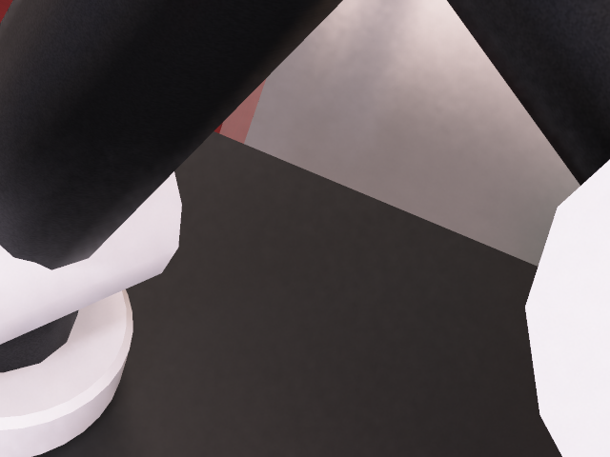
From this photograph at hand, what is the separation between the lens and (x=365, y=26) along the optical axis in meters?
2.189

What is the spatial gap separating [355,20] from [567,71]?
6.679 feet

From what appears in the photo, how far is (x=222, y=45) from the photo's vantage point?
290mm

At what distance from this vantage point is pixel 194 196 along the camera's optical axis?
2.143 feet

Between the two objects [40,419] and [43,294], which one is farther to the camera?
[40,419]

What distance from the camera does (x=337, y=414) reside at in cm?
56.7

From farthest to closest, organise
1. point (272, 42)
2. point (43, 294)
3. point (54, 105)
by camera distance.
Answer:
point (43, 294) > point (54, 105) > point (272, 42)

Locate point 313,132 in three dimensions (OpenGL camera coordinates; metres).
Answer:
(0.015, 0.172, -1.880)

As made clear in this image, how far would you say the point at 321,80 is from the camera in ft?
6.570

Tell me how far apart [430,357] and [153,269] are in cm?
20.4

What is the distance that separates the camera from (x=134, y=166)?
35.0 centimetres

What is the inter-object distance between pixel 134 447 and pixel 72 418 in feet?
0.136

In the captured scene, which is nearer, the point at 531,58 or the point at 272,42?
the point at 531,58

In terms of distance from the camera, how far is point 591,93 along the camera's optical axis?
0.196 metres

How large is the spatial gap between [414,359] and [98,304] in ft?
0.631

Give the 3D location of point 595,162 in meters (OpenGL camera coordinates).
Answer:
(0.057, 0.013, -0.204)

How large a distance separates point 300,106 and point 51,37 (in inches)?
63.85

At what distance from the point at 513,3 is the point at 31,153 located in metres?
0.201

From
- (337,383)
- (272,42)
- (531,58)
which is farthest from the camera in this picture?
(337,383)

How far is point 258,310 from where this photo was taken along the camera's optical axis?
1.976 feet

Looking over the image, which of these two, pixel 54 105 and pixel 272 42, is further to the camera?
pixel 54 105

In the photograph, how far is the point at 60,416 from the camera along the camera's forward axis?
47.8cm

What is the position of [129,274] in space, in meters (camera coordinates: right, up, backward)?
(-0.079, -0.021, -0.468)
